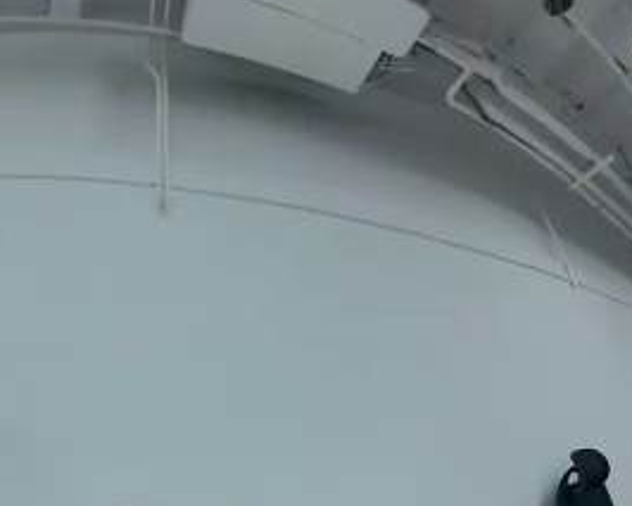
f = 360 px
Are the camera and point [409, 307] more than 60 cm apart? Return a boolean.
True

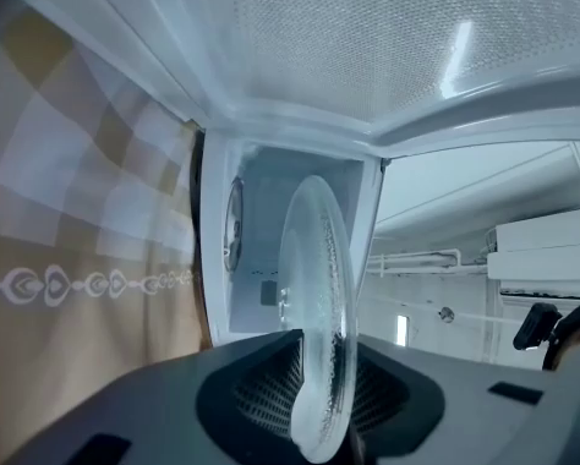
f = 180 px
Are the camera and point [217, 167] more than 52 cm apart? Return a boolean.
False

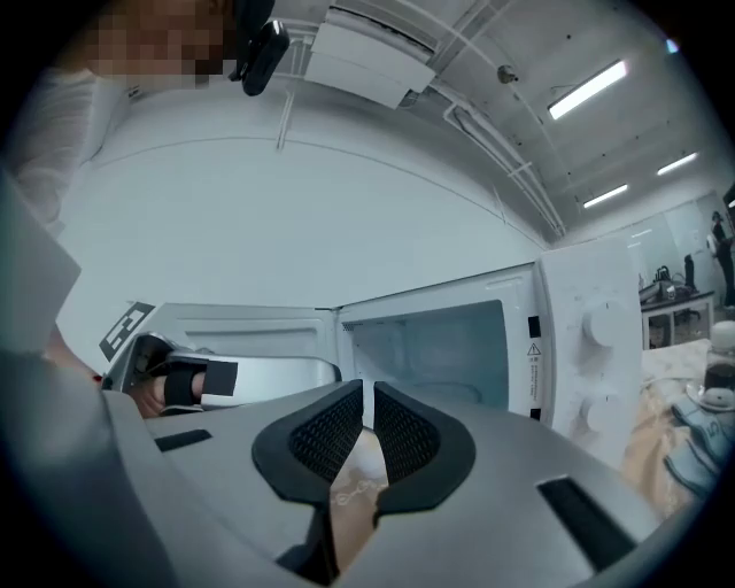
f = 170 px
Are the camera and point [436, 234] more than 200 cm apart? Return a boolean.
False

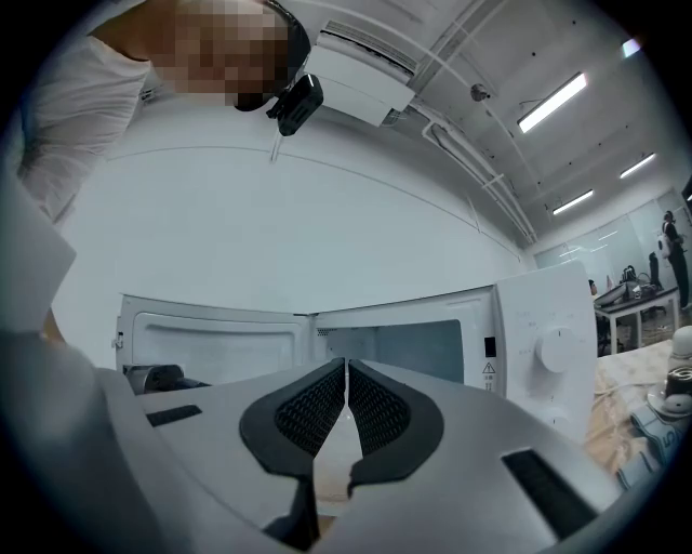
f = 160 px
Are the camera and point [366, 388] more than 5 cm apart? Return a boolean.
True

